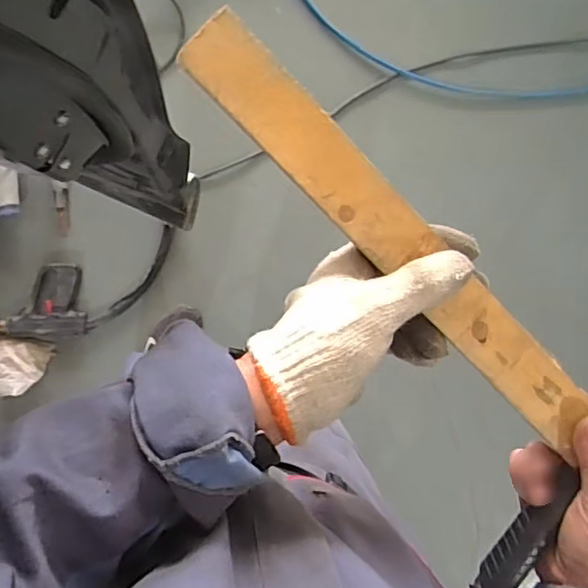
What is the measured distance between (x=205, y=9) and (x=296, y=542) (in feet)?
5.02

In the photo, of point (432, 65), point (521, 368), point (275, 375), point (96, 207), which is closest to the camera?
point (275, 375)

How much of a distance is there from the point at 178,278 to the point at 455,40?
41.40 inches

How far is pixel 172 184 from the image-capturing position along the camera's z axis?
0.96 meters

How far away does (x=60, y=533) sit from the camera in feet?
0.96

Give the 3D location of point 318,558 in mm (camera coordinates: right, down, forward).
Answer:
(14, 146, 323)

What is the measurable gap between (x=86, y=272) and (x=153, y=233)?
0.19 metres

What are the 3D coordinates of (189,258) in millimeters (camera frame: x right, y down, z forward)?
(-275, -100, 1582)

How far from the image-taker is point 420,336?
35.4 cm

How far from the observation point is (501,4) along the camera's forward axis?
61.29 inches

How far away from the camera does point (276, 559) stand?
0.32 metres

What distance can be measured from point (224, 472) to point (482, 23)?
1672 millimetres

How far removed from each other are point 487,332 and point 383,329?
3.34 inches

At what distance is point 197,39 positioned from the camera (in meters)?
0.30

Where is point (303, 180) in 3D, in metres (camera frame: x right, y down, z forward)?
(0.006, -0.064, 0.321)

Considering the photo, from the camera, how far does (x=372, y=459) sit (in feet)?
5.62

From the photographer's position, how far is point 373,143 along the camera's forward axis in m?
1.76

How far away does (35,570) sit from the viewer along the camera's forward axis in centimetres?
27.8

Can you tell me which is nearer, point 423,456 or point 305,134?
point 305,134

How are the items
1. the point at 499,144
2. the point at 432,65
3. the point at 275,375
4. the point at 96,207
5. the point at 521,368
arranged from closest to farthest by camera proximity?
the point at 275,375, the point at 521,368, the point at 96,207, the point at 432,65, the point at 499,144

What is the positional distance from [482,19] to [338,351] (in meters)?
1.61

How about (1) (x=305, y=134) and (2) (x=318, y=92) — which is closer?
(1) (x=305, y=134)
